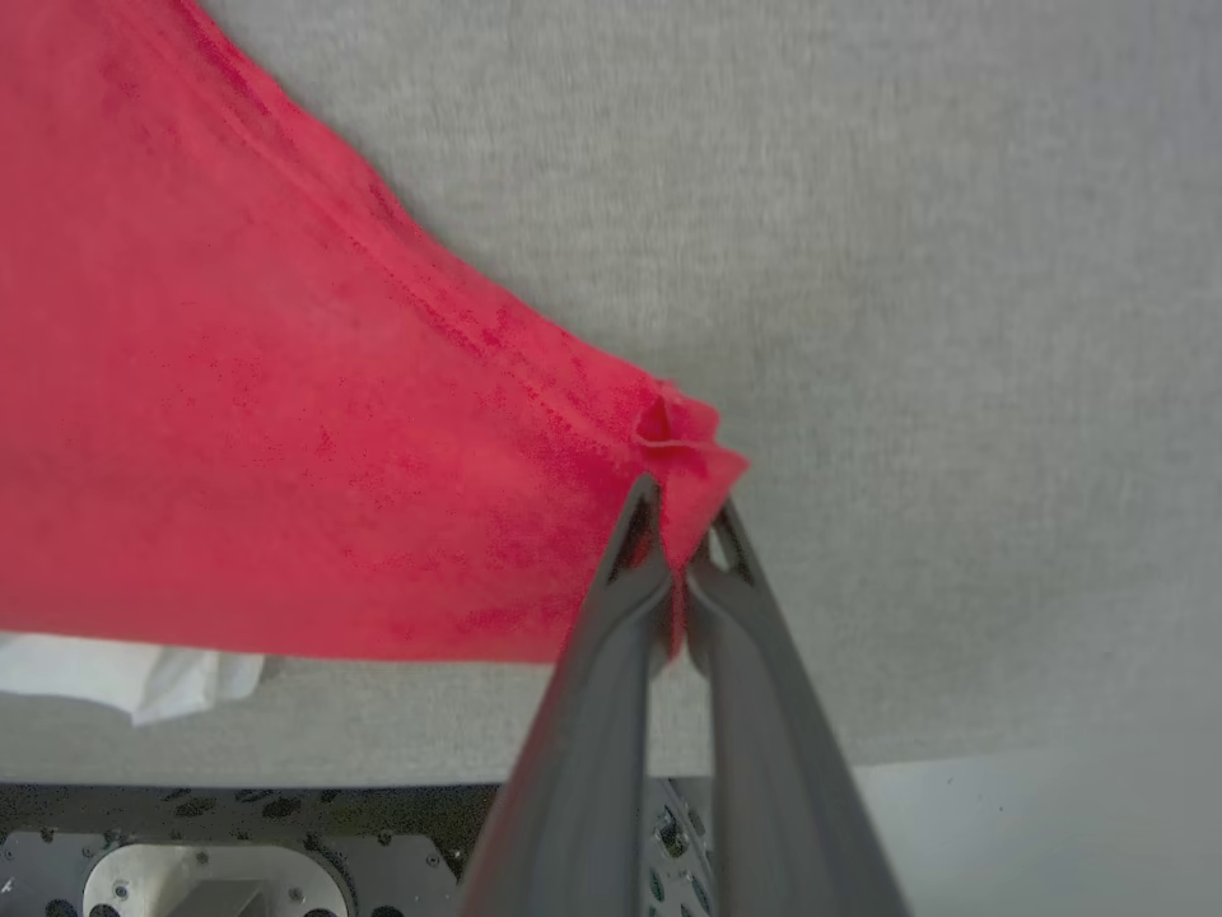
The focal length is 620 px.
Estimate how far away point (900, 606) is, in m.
0.159
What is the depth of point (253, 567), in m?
0.147
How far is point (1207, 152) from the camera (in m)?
0.141
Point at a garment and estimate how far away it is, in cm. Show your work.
Position in the image: (237, 437)
Edge pixels: (299, 108), (299, 653)
Size in the image = 653 - 108 = 545 px
Physical size ~ 12.7 cm
Distance from the camera = focal length * physical size / size in the image = 620 * 12.7 / 545 = 14.4 cm
